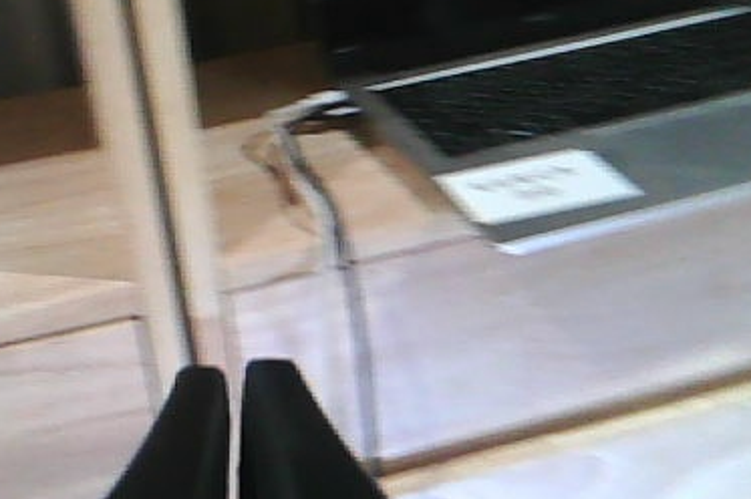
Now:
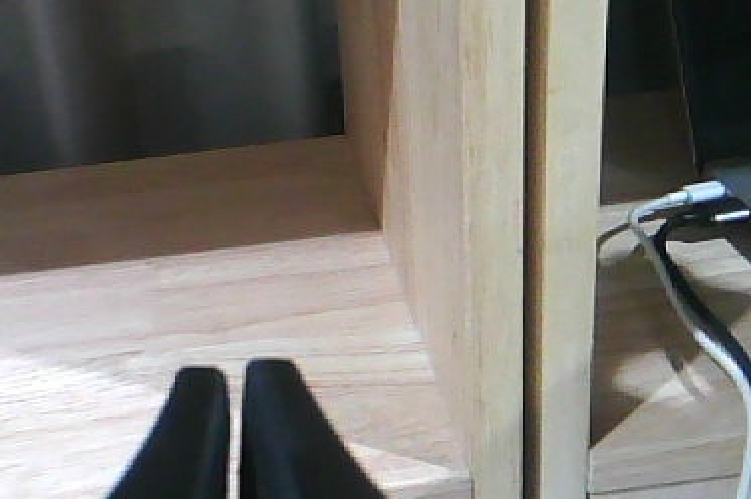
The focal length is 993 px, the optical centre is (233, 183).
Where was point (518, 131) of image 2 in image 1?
[125, 29]
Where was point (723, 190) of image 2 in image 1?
[345, 96]
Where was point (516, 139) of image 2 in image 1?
[125, 35]
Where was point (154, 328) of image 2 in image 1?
out of view
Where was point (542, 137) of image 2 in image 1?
[144, 33]
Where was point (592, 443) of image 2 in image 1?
[220, 255]
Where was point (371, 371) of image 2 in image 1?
[76, 233]
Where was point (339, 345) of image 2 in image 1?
[55, 221]
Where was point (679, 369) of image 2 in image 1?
[290, 208]
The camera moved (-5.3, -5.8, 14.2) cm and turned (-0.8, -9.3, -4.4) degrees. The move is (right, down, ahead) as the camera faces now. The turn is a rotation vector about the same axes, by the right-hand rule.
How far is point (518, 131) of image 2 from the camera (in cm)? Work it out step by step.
In image 1: (125, 29)
Lens distortion: small
With the camera's turn undone = (125, 29) rotated by (0.8, 9.3, 4.4) degrees = (299, 14)
Disparity in x = 299 - 518 = -219 px
Pixels from centre = 299 - 233 = 66 px
Depth = (focal length * move right - pixels from centre * move ahead) / disparity = (993 * (-5.3) - 66 * 14.2) / (-219) = (-5262.9 - 937.2) / (-219) = -6200.1 / (-219) = 28.3 cm
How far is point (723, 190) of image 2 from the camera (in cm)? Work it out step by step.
In image 1: (345, 96)
Lens distortion: small
With the camera's turn undone = (345, 96) rotated by (0.8, 9.3, 4.4) degrees = (520, 94)
Disparity in x = 520 - 723 = -203 px
Pixels from centre = 520 - 233 = 287 px
Depth = (focal length * move right - pixels from centre * move ahead) / disparity = (993 * (-5.3) - 287 * 14.2) / (-203) = (-5262.9 - 4075.4) / (-203) = -9338.3 / (-203) = 46.0 cm
